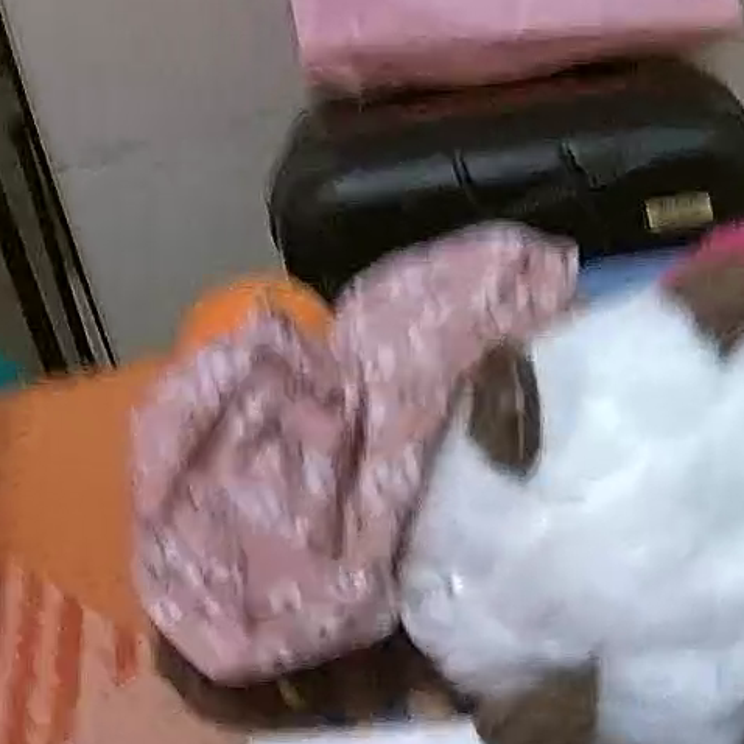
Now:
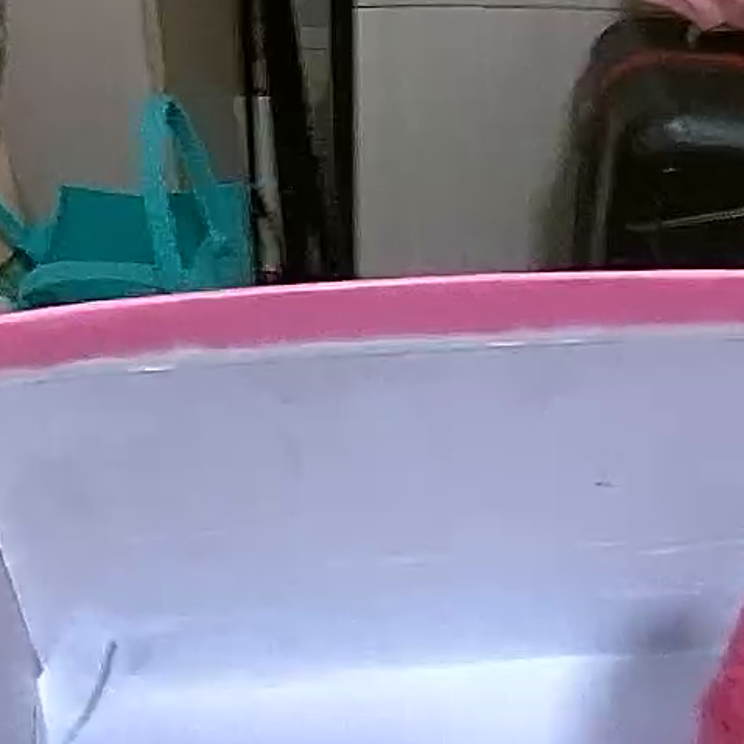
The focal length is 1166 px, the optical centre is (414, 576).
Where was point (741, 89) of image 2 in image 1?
[395, 138]
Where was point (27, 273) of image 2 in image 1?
out of view
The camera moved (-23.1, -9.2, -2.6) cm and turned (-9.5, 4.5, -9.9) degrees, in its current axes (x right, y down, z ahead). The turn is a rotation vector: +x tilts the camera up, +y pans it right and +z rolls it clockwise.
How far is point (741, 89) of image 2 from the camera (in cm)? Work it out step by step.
Match in image 1: (395, 138)
Lens distortion: too large to triangulate
Depth by eye ≈ 72.5 cm
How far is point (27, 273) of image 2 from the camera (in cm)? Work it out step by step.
Match in image 1: out of view, so can't triangulate
Depth by eye ≈ 88.7 cm
